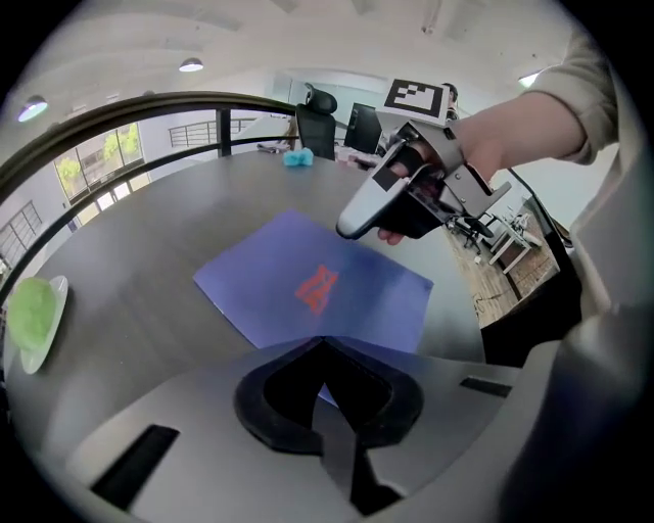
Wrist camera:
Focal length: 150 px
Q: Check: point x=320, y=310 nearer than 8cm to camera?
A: No
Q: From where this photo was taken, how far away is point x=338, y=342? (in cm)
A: 9.6cm
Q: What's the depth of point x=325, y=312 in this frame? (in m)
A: 0.139m
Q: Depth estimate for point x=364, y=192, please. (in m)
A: 0.137m
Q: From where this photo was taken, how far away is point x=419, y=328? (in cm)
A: 14.3cm
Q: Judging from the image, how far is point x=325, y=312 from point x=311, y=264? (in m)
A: 0.060m
